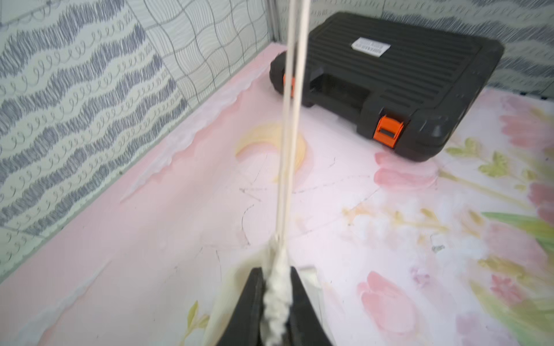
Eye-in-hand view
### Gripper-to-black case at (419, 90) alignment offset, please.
24.2 cm to the right, then 5.1 cm up.

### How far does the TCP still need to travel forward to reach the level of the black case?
27.8 cm.

